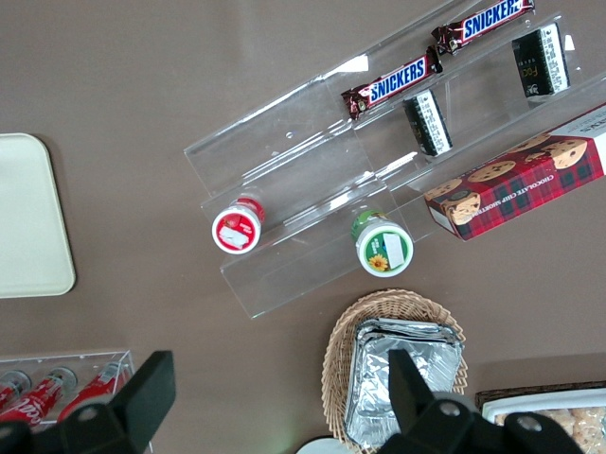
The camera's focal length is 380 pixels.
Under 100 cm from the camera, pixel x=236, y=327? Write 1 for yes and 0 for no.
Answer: 1
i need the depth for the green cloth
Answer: Can't see any green cloth.
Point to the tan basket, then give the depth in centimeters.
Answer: x=336, y=364, 60.6 cm
